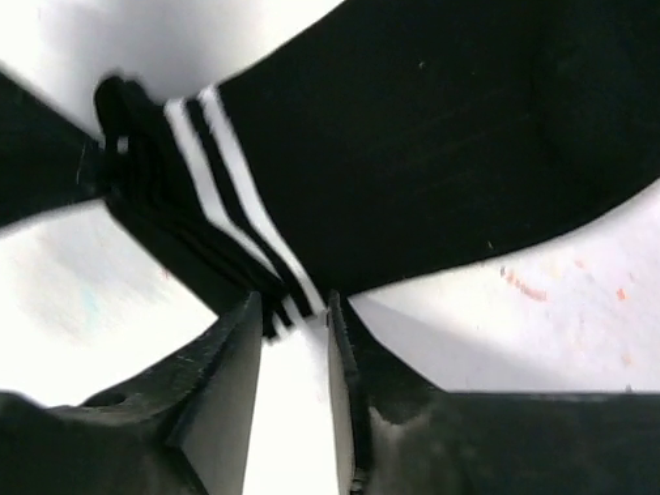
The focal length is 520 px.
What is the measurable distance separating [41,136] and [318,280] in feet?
0.287

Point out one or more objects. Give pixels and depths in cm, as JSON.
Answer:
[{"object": "socks", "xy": [446, 116], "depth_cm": 13.7}]

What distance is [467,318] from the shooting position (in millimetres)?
147

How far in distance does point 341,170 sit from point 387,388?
0.260ft

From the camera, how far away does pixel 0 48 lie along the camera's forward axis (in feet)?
0.586

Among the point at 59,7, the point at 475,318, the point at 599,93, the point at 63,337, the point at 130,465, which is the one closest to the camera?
the point at 130,465

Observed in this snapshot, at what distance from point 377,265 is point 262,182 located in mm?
42

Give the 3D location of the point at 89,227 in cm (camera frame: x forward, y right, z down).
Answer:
(18.2, -8.7, -0.7)

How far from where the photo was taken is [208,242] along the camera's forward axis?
162 millimetres

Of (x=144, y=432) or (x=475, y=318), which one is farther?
(x=475, y=318)

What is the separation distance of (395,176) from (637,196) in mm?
60

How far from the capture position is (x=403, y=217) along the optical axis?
0.146 meters

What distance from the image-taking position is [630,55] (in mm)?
120

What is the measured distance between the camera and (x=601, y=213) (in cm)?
13.1

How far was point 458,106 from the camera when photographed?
135 millimetres

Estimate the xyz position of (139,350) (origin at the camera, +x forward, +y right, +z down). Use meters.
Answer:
(0.186, -0.070, 0.038)

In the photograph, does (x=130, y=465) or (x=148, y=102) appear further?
(x=148, y=102)

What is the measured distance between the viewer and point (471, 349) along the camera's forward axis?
149mm
